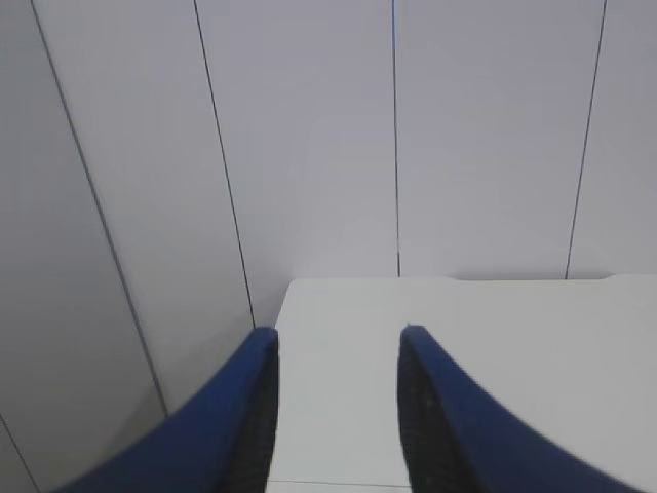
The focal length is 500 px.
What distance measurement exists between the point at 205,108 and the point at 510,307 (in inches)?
32.72

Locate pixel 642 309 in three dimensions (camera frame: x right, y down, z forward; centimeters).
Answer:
(68.7, 17.5, 112.0)

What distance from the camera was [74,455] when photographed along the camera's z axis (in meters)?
1.263

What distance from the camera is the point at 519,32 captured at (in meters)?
1.028

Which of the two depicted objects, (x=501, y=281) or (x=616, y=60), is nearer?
(x=616, y=60)

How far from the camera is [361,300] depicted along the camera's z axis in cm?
123.6

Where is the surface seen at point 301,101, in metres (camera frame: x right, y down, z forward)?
(-0.062, -0.285, 1.118)

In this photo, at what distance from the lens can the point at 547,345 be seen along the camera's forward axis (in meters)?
1.036

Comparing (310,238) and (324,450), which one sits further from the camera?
(310,238)

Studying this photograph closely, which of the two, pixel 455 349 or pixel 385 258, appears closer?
pixel 455 349

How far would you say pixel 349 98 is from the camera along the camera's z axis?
110.7cm

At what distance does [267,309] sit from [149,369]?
1.443 ft

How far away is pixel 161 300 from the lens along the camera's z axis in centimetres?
142.2

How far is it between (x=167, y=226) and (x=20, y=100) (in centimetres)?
42.5

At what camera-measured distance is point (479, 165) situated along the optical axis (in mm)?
1160

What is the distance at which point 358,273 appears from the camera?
131.9cm

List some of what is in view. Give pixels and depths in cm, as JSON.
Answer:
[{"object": "grey panelled wall", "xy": [309, 134], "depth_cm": 115.3}, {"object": "desk", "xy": [463, 307], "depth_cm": 117.8}]

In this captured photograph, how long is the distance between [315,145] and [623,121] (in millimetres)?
668
